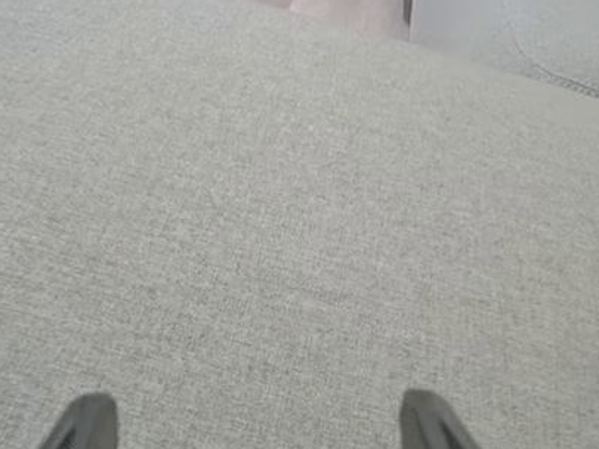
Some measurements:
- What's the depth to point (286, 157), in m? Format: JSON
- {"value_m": 0.296}
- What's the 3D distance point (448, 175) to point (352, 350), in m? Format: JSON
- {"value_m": 0.122}
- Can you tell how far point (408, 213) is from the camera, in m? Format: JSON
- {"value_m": 0.280}
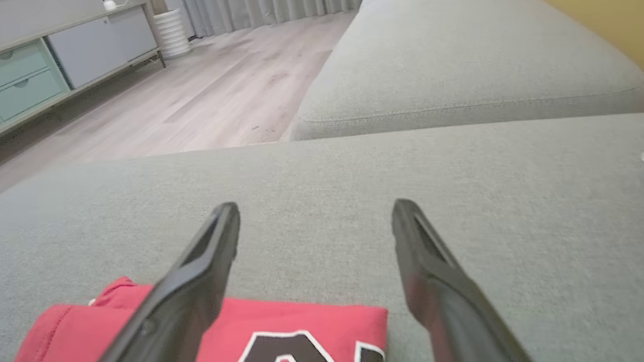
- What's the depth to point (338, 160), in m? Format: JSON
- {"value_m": 0.391}
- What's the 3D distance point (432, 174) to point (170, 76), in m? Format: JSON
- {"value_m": 2.720}
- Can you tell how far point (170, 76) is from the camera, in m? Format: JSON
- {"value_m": 2.673}
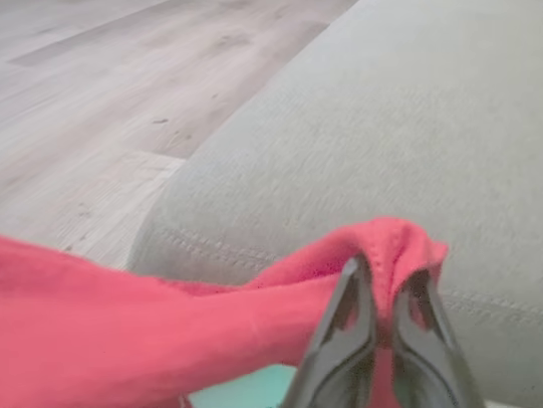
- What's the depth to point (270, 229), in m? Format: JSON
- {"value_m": 0.352}
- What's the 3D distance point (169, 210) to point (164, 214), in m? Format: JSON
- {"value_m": 0.005}
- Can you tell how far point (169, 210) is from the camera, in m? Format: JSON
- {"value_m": 0.391}
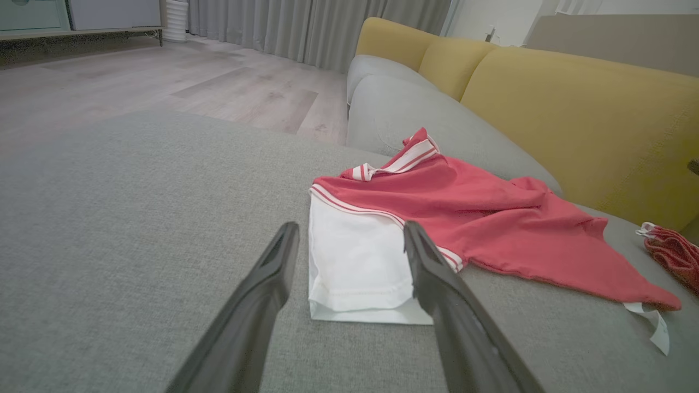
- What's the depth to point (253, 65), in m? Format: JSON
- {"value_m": 2.527}
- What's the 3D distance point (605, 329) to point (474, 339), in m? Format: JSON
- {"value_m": 0.273}
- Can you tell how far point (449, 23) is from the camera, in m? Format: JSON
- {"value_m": 2.885}
